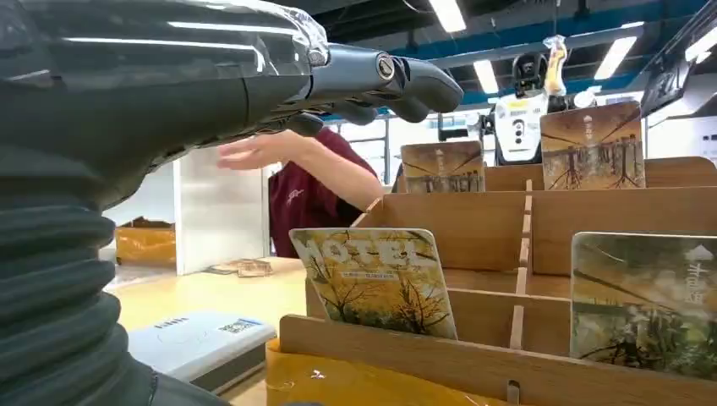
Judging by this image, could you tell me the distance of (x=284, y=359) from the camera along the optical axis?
5.22 inches

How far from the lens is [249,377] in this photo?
0.662ft

